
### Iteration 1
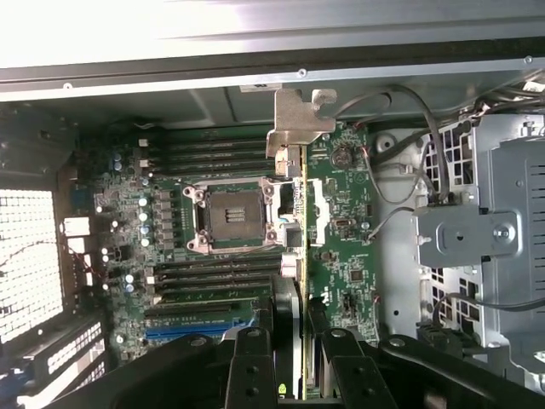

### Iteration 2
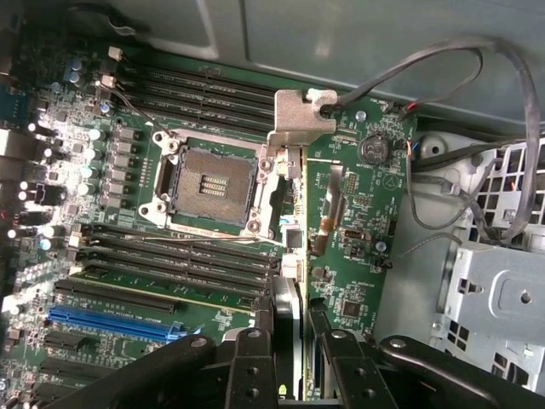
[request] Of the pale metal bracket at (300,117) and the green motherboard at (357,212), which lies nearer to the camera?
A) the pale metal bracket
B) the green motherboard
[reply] A
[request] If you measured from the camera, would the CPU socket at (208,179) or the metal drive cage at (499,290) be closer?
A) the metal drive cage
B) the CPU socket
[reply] A
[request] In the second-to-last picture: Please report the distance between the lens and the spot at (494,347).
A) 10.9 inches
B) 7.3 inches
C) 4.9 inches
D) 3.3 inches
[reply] A
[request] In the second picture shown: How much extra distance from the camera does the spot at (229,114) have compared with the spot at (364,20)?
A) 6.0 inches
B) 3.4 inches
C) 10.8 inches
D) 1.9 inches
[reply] B
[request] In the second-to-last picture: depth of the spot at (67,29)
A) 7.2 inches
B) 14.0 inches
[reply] B
